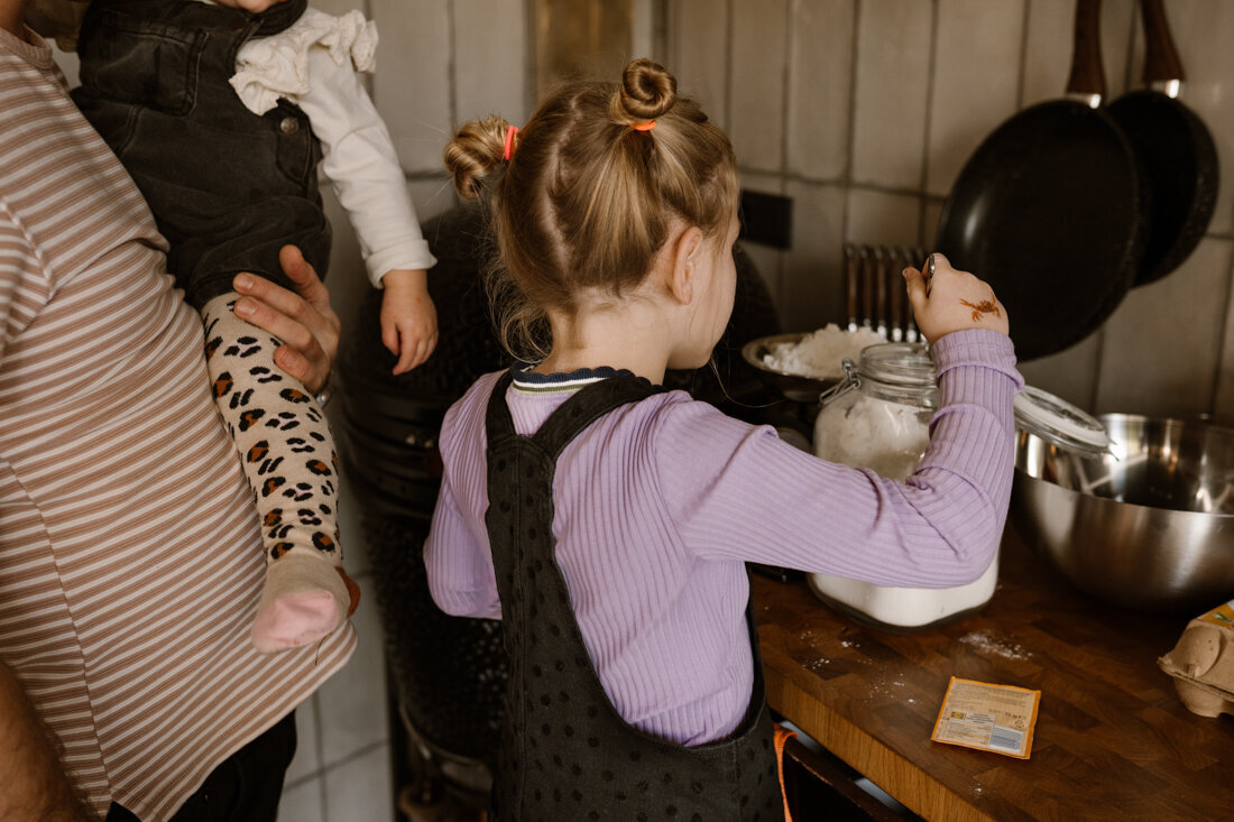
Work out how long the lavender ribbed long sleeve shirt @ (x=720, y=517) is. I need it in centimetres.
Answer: approx. 38.3 cm
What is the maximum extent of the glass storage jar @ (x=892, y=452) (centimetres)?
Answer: approx. 21.0 cm
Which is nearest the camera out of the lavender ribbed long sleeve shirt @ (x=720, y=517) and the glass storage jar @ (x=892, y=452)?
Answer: the lavender ribbed long sleeve shirt
